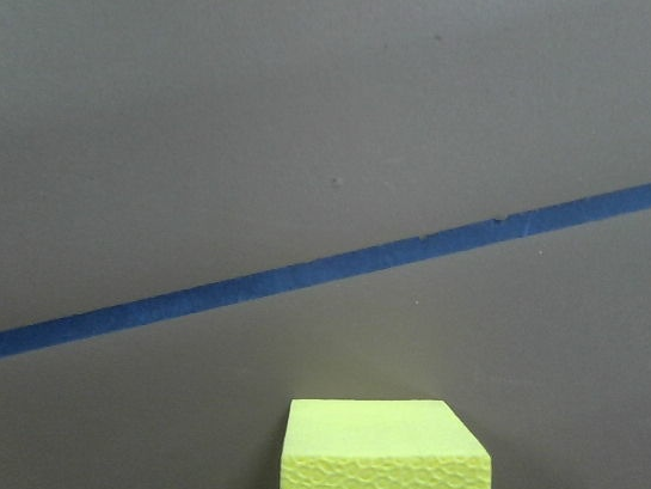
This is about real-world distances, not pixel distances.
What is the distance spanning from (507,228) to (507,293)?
0.073 ft

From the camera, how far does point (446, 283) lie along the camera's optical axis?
188mm

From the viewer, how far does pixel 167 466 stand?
0.186m

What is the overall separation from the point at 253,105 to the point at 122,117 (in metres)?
0.044

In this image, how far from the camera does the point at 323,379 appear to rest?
0.187 meters

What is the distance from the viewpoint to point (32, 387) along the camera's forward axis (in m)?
0.187

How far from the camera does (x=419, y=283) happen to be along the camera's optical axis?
188 millimetres

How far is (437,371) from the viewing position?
0.188m

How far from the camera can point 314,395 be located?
187mm

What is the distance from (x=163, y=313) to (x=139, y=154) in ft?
0.176

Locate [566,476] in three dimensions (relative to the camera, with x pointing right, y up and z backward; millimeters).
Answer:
(83, -80, -190)

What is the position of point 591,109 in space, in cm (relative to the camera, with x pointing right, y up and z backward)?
(9.2, 4.7, -18.8)

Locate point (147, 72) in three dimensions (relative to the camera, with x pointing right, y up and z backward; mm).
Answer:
(-59, 57, -186)

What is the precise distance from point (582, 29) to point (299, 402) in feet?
0.520

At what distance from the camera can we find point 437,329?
18.8 cm

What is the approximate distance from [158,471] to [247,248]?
0.080 meters

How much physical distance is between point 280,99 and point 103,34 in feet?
0.202

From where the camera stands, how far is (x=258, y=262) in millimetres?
188
